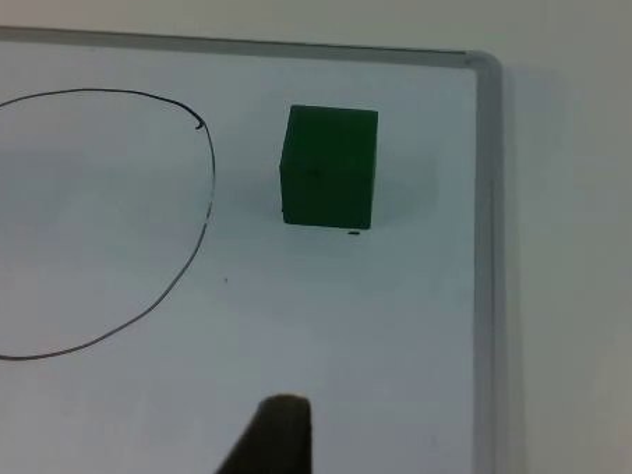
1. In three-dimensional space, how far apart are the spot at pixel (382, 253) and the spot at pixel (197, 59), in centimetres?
~21.5 cm
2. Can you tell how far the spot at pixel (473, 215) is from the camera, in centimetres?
~49.2 cm
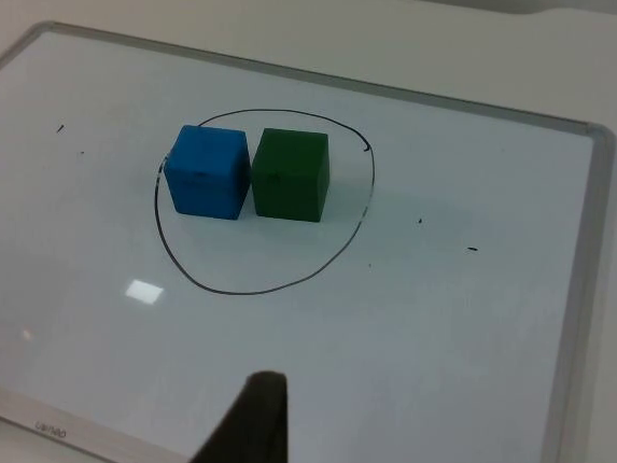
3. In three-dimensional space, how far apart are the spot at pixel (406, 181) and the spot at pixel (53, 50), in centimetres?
~40.0 cm
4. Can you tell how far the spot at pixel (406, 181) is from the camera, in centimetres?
~53.4 cm
